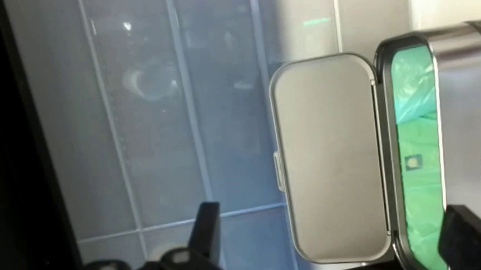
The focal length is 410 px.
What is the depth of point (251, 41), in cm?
52.5
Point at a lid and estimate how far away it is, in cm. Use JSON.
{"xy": [327, 157], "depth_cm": 45.2}
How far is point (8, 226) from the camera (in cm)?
47.3
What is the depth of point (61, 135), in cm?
52.7
